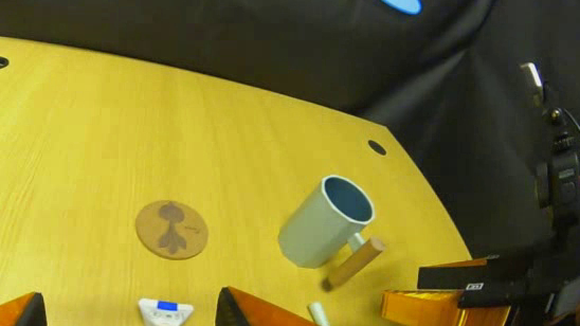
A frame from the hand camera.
Looking at this photo, what's the depth of the spot at pixel (275, 264)? -> About 39.4 cm
distance from camera to the spot at pixel (416, 210)? -> About 68.5 cm
Between the spot at pixel (325, 183) and the spot at pixel (110, 231), which is nearer the lens? -> The spot at pixel (110, 231)
How far off is the spot at pixel (281, 88) from whoever took this picture? -> About 79.7 cm
Estimate the camera's range to the spot at pixel (104, 294). -> About 25.1 cm
Checking: how far is the spot at pixel (380, 137) from my camera right now? -> About 92.6 cm
So how far is the spot at pixel (416, 210) from the spot at pixel (275, 264)? -> About 41.1 cm
For the log: distance between the spot at pixel (104, 294) and the spot at pixel (110, 231)? -> About 8.3 cm
